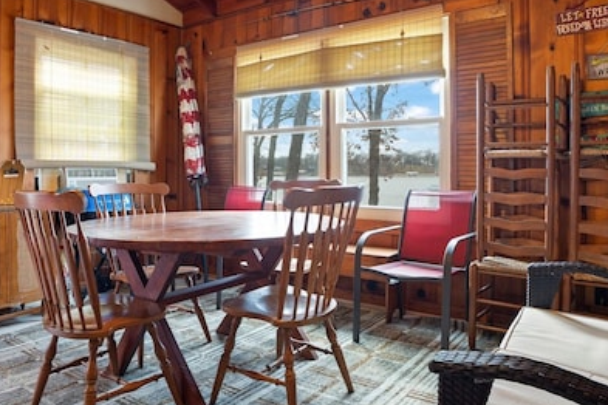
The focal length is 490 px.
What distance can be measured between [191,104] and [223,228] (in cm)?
256

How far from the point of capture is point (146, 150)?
4.41 meters

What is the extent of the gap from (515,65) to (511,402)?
8.43 feet

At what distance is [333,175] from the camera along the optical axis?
4.01 m

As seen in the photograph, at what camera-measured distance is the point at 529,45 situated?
3182mm

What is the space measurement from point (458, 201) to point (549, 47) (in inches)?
43.2

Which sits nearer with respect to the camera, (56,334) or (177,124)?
(56,334)

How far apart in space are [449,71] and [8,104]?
3.21m

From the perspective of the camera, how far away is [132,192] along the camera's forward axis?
2.99 meters

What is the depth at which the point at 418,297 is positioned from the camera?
3635mm

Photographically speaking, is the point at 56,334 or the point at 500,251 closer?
the point at 56,334

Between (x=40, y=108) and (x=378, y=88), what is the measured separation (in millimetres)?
2639

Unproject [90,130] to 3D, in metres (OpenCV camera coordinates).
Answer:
(-1.81, -0.61, 3.98)

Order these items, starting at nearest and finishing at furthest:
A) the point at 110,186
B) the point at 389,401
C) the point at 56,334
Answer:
the point at 56,334
the point at 389,401
the point at 110,186

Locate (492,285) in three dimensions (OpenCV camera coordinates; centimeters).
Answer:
(120, 53, 333)

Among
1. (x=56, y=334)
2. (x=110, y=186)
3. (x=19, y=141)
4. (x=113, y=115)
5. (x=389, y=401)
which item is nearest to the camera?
(x=56, y=334)

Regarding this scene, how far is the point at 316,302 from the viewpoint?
7.02ft

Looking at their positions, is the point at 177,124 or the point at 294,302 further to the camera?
the point at 177,124

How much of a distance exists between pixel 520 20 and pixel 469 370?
2817 mm

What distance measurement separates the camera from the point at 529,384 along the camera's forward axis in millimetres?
1009

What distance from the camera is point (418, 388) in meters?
2.39

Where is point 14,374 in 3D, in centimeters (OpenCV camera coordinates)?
(-146, 87, 240)

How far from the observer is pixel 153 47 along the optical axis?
449 centimetres
